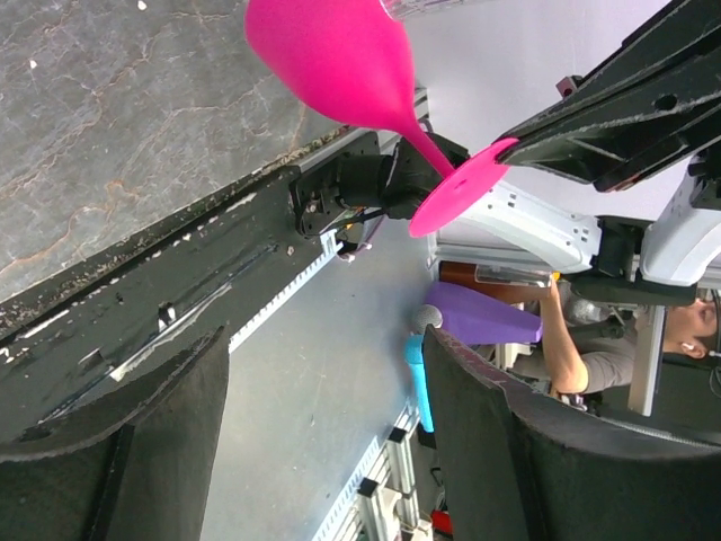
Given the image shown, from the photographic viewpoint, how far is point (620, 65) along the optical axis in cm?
25.4

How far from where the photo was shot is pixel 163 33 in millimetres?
361

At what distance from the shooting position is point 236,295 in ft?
1.51

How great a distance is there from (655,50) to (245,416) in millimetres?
441

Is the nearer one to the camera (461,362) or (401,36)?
(461,362)

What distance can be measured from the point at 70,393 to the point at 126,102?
8.27 inches

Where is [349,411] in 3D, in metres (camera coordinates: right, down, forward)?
(-0.017, 0.202, 0.695)

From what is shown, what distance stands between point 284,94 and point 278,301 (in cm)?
21.6

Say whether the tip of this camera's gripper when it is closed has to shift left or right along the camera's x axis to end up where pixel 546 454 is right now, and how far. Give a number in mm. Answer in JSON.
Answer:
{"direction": "right", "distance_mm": 35}

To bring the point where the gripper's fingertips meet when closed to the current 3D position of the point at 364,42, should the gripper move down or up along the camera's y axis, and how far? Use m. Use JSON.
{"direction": "up", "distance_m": 0.143}

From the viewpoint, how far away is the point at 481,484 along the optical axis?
93mm

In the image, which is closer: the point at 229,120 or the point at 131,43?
the point at 131,43

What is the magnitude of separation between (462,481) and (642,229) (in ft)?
1.83

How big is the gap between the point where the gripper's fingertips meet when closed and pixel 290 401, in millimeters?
438

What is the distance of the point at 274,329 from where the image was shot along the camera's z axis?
52.0 centimetres

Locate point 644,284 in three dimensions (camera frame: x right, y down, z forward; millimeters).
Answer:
(317, 16, 561)

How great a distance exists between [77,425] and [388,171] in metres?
0.50

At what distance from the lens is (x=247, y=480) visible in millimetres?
506

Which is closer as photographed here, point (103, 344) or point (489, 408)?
point (489, 408)

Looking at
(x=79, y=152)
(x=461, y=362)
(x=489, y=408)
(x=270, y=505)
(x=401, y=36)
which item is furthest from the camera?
(x=270, y=505)

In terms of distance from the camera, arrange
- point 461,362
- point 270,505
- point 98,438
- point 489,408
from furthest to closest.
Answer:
point 270,505
point 461,362
point 489,408
point 98,438

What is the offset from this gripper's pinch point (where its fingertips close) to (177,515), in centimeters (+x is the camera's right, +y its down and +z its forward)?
(-2.6, 3.0, -5.5)

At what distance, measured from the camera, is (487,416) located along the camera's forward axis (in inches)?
3.52

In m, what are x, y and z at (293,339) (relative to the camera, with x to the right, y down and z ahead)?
(-0.077, 0.079, 0.554)

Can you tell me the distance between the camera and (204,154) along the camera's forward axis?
411 millimetres

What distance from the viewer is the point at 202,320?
425 millimetres

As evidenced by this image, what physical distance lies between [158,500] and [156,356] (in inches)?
12.90
